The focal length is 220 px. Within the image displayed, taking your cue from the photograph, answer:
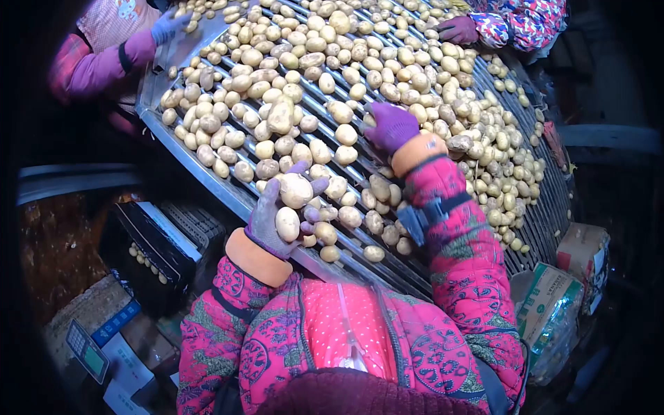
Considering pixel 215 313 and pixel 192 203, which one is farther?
pixel 192 203

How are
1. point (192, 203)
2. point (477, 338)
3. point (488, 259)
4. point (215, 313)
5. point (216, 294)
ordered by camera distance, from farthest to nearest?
1. point (192, 203)
2. point (216, 294)
3. point (215, 313)
4. point (488, 259)
5. point (477, 338)

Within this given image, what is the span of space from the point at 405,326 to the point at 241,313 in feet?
0.800

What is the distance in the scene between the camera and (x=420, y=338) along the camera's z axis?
17.2cm

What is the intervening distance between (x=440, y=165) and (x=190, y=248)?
0.936 metres

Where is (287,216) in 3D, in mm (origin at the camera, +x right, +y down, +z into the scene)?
(-61, 12, 293)

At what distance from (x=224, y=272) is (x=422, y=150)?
1.138ft

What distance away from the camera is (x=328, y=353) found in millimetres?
176

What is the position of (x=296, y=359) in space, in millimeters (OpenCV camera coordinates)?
(-39, 157, 179)

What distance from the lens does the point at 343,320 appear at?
22.0 cm

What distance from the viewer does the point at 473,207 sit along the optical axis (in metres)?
0.263

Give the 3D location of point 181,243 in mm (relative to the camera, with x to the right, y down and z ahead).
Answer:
(-633, 145, 727)

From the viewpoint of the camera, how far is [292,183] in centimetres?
28.8

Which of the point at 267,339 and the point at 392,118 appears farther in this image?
the point at 392,118

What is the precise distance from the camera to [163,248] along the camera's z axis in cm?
59.5

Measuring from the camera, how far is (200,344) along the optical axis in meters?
0.215

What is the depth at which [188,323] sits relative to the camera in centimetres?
25.0

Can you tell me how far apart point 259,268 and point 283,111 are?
0.892ft

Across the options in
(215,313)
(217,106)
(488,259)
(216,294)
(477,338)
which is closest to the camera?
(477,338)

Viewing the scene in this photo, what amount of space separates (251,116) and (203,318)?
380 millimetres

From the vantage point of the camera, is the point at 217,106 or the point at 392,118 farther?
the point at 217,106

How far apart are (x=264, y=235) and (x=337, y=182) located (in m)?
0.181

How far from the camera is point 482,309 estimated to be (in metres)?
0.183
